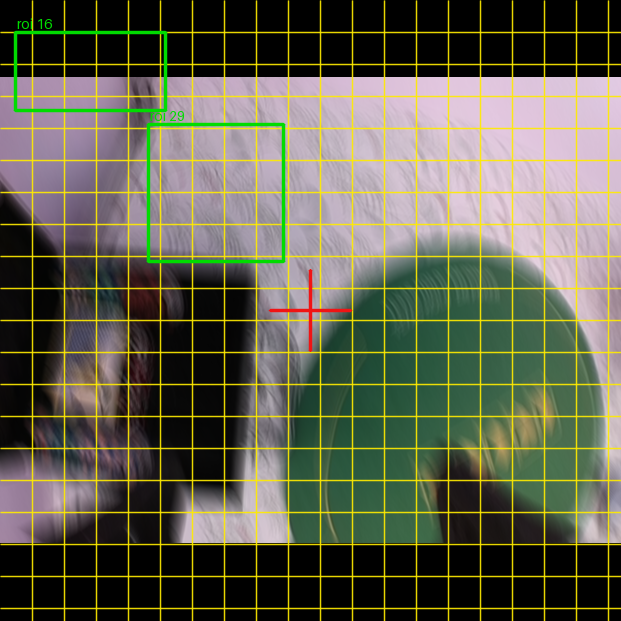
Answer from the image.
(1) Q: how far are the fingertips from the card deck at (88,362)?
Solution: 9.5 inches
